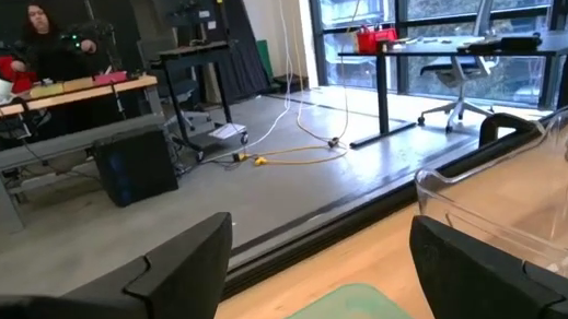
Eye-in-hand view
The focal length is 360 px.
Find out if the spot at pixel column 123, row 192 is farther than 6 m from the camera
no
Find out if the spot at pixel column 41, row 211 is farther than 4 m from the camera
no
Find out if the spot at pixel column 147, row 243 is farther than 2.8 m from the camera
no
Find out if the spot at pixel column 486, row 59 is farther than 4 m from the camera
no
